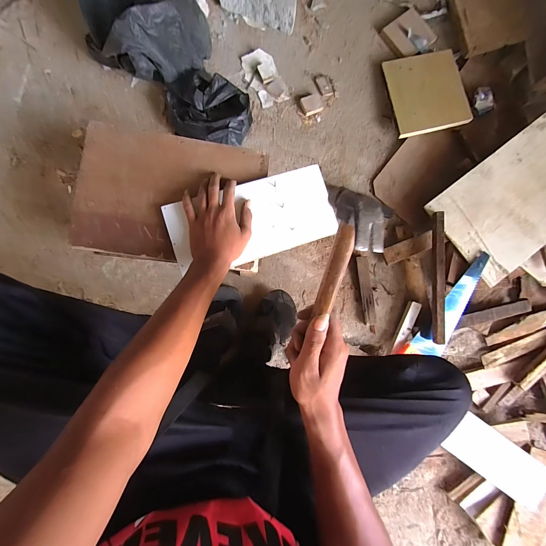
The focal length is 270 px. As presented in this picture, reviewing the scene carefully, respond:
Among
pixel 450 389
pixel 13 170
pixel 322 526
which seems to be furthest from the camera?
pixel 13 170

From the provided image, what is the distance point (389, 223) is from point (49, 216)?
85.6 cm

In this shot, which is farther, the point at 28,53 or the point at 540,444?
the point at 540,444

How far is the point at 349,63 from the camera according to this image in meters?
0.776

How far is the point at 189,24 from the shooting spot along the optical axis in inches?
23.01

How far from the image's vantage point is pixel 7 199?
2.082 ft

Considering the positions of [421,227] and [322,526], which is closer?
[322,526]

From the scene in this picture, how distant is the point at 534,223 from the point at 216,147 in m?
0.802

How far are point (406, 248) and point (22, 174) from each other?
969 millimetres

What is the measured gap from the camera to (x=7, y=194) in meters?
0.635

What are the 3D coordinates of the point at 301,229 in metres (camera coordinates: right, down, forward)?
(0.051, -0.076, 0.479)

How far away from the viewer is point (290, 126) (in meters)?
0.740

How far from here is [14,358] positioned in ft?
1.104

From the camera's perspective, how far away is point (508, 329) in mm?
744

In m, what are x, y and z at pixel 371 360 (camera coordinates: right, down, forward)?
(0.192, 0.170, 0.530)

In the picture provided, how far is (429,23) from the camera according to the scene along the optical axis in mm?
808

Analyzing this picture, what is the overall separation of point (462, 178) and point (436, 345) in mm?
439

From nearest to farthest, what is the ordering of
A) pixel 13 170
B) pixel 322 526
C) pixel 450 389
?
pixel 322 526, pixel 450 389, pixel 13 170

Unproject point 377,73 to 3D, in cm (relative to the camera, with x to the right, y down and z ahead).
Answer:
(30.0, -57.2, 78.2)

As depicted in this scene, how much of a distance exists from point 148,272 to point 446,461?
95.2 centimetres

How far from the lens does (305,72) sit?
0.754m

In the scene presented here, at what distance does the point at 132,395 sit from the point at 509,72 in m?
1.204
